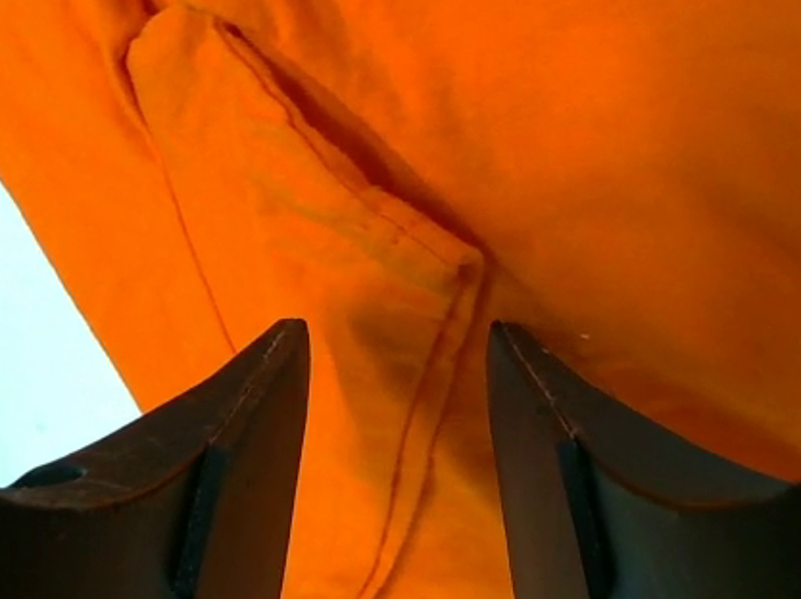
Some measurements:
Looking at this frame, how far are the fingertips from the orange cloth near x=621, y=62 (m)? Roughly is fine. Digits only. 0.07
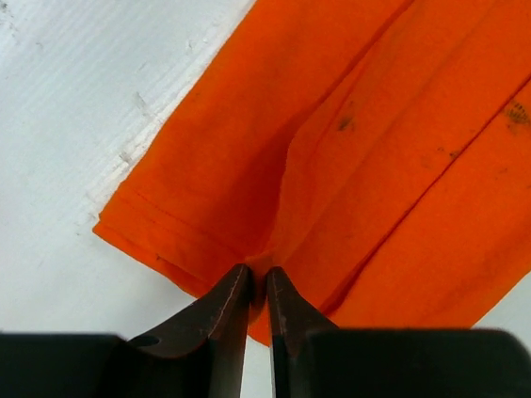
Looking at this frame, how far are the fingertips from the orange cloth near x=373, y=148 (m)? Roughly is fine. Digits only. 0.09
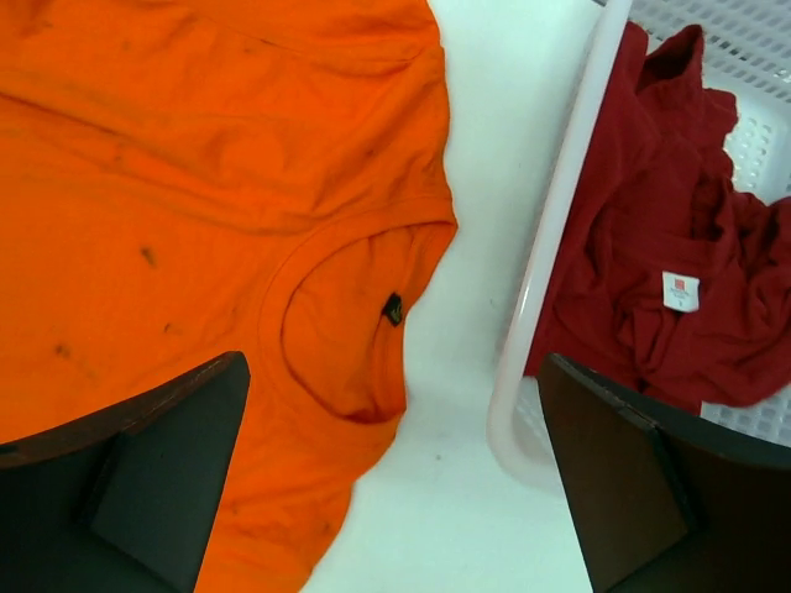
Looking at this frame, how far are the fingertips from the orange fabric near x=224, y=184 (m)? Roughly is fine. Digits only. 0.22
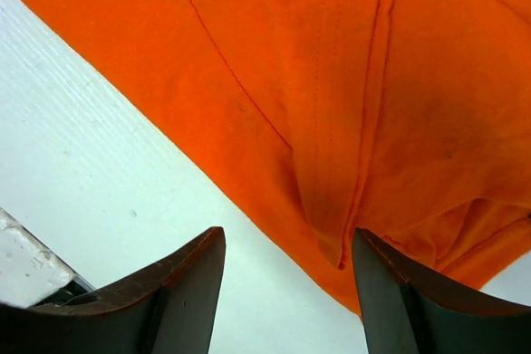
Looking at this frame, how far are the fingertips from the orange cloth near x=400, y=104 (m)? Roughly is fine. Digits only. 0.07
